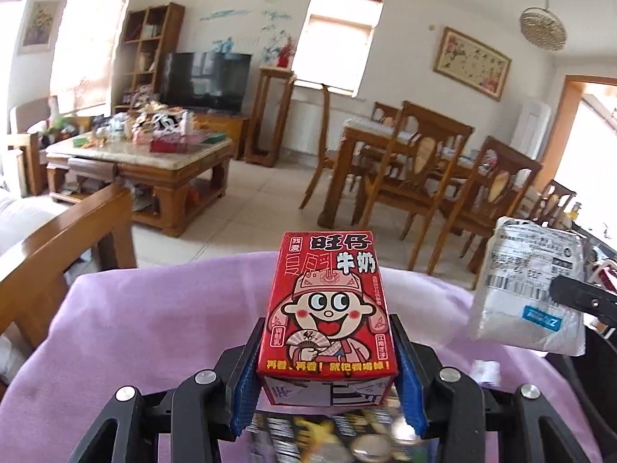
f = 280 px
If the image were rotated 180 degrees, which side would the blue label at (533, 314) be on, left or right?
left
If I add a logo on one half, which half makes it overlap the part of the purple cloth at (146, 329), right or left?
left
